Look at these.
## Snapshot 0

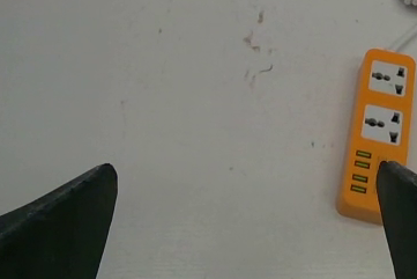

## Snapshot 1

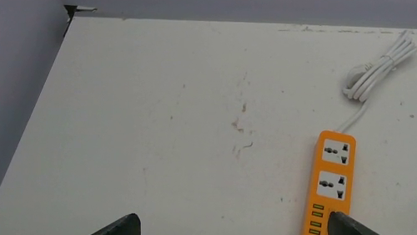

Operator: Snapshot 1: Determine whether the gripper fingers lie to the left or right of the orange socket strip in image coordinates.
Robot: Left.
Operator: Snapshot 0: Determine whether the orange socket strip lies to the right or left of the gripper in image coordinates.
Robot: Right.
